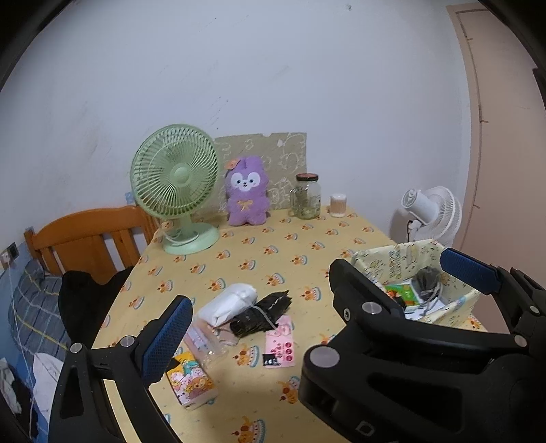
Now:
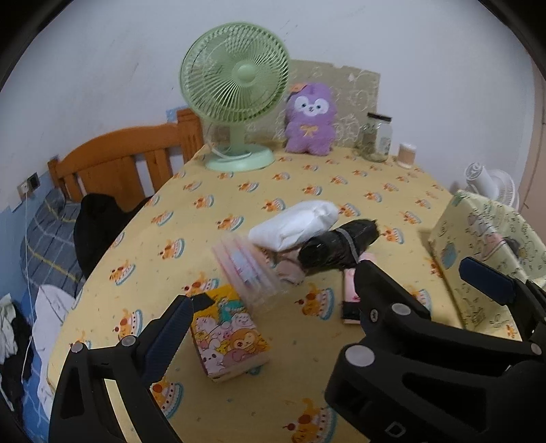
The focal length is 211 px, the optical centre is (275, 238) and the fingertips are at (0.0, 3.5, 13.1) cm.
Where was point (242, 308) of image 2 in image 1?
[197, 365]
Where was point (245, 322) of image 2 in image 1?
[199, 373]
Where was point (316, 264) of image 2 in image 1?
[242, 332]
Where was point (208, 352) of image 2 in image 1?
[180, 392]
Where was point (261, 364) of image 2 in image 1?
[214, 397]
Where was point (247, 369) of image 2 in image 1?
[206, 401]
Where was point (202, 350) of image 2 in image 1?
[176, 391]
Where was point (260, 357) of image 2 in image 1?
[211, 393]
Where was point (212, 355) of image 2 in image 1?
[182, 393]
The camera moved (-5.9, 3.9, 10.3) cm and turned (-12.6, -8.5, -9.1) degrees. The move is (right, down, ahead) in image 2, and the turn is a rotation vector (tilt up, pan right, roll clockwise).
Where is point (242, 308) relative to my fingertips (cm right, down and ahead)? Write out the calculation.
Same point in image 1: (197, 365)
Lens distortion: too large to triangulate
Depth ≈ 15.9 cm
Right of the camera ≈ -2.6 cm
Down from the camera ≈ 5.6 cm
From the fingertips = (right, down, depth) − fingertips = (-2.6, 5.6, 15.9) − (0.0, 3.5, 13.1) = (-2.6, 2.1, 2.8) cm
Is that point where the fingertips would close? no
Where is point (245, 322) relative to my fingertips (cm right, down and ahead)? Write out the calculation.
Same point in image 1: (199, 373)
Lens distortion: too large to triangulate
Depth ≈ 14.9 cm
Right of the camera ≈ -2.2 cm
Down from the camera ≈ 6.3 cm
From the fingertips = (right, down, depth) − fingertips = (-2.2, 6.3, 14.9) − (0.0, 3.5, 13.1) = (-2.2, 2.8, 1.8) cm
Is that point where the fingertips would close? no
